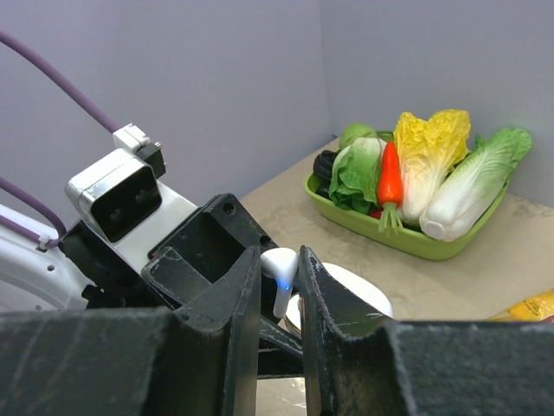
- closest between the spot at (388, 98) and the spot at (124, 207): the spot at (124, 207)
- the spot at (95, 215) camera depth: 7 inches
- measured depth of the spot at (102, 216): 7 inches
